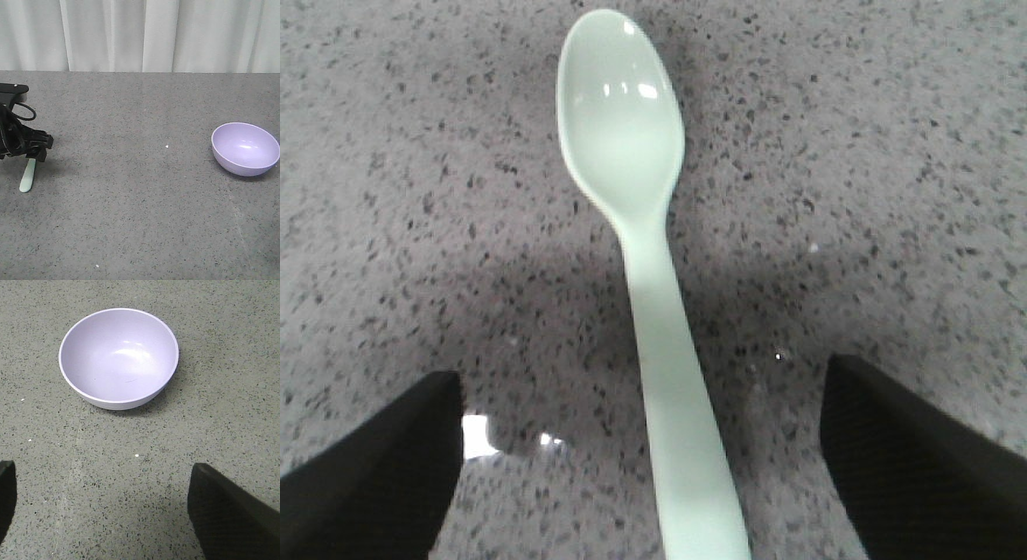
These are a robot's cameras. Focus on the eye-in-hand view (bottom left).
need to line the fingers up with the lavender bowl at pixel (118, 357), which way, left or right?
right

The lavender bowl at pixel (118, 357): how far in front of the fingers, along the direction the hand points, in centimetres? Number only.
27.0

